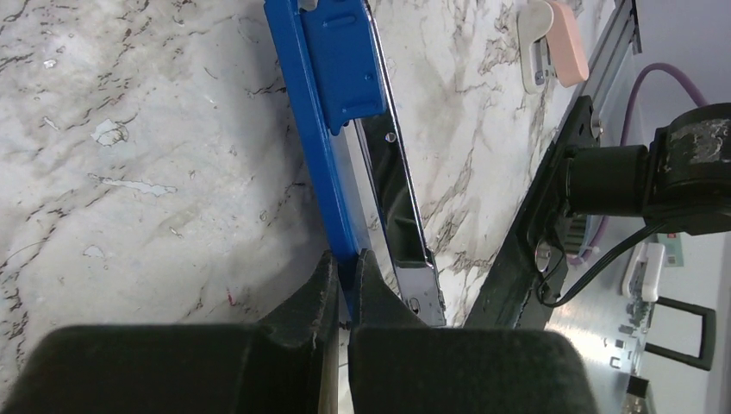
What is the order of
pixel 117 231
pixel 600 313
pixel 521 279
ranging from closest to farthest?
pixel 117 231 → pixel 521 279 → pixel 600 313

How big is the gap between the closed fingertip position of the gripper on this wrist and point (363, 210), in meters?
0.024

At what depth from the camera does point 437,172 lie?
0.223 m

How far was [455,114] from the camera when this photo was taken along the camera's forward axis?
0.232 metres

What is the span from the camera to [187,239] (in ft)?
0.414

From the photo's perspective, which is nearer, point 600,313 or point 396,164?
point 396,164

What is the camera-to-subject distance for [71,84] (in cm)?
10.3

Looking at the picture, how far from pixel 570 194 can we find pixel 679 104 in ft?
1.217

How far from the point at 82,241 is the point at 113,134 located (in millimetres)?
32

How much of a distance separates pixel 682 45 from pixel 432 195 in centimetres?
50.8

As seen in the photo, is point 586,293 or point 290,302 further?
point 586,293

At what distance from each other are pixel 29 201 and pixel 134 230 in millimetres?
26

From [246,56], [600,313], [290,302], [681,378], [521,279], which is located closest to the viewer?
[290,302]

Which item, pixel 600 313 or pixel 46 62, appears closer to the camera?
pixel 46 62

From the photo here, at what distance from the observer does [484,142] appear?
0.848 feet

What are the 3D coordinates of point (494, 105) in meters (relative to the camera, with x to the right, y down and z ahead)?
(0.090, -0.076, 0.266)

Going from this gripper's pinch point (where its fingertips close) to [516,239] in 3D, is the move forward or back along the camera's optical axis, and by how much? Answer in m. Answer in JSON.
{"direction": "forward", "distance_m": 0.155}

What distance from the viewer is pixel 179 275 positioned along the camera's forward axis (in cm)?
12.5

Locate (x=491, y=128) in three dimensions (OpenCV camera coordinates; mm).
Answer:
(87, -59, 265)

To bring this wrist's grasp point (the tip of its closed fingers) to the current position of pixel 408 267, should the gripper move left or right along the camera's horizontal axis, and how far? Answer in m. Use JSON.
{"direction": "right", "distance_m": 0.022}

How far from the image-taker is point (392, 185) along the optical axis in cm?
13.5

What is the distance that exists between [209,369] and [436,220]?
20.1 cm

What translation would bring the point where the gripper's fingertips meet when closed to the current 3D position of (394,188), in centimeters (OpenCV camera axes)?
(1.6, -2.7, -1.3)

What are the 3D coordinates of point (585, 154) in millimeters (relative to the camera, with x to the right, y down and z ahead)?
(193, -50, 331)

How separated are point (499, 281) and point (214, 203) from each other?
0.226m

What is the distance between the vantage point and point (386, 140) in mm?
130

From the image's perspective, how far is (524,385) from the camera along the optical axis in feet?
0.101
